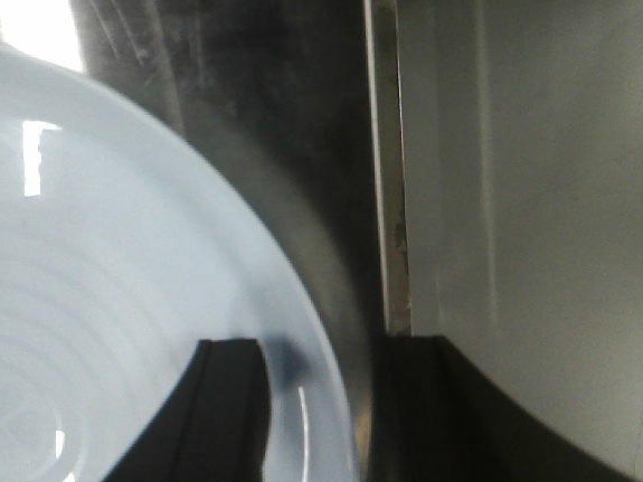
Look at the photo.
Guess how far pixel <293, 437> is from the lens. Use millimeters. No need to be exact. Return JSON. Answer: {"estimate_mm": 136}
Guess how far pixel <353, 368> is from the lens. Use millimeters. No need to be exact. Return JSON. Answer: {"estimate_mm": 131}
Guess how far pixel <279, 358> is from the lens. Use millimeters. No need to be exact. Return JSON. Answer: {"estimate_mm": 129}
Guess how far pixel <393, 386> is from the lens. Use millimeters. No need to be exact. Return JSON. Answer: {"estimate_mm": 95}
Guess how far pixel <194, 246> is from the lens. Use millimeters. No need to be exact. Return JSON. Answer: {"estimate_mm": 131}
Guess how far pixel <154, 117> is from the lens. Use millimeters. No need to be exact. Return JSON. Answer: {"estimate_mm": 125}
